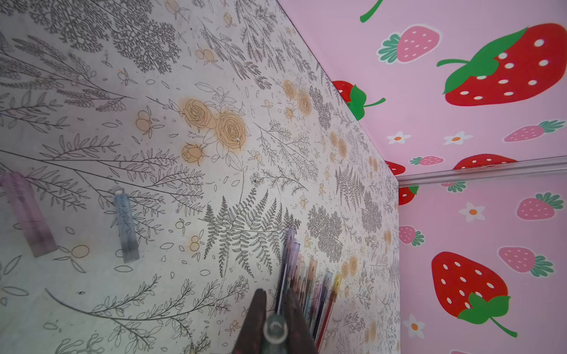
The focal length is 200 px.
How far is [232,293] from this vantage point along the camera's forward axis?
0.211m

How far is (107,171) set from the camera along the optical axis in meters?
0.148

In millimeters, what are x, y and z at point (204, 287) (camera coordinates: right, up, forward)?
(-69, -93, 191)

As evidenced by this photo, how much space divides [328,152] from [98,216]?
35.2 centimetres

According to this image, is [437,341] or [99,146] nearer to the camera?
[99,146]

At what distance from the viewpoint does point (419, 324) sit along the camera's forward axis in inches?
24.76

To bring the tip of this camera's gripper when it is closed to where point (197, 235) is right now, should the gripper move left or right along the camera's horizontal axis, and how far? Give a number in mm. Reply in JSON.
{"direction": "left", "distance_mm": 76}

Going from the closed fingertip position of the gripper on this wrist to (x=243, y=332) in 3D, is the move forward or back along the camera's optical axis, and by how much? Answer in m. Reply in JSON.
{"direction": "back", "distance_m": 0.028}

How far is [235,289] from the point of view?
214 millimetres

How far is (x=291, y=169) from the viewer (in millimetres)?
304

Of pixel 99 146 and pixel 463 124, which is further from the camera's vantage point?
pixel 463 124

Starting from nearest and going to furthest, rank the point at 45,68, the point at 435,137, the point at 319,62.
the point at 45,68 → the point at 319,62 → the point at 435,137

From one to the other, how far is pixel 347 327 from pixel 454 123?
535 mm

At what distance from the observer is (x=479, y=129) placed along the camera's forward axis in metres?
0.516

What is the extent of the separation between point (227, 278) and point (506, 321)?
2.501 feet

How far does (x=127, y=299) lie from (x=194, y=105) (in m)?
0.168

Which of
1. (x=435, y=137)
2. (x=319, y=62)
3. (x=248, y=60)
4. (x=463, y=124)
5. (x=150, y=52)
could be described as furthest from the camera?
(x=435, y=137)

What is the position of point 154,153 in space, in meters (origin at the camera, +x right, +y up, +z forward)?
(-0.106, 0.024, 0.172)

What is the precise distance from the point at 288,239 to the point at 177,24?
26.3 cm

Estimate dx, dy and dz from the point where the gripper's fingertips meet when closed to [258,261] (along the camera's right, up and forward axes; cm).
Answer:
(-2.2, -3.8, 14.5)

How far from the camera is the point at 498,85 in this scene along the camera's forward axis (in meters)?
0.410

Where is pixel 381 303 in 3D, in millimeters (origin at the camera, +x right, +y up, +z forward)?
(273, -291, 514)

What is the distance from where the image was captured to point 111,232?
147 mm

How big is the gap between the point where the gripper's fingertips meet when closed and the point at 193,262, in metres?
0.121

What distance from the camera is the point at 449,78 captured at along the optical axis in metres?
0.413

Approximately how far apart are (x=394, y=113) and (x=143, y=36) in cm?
55.3
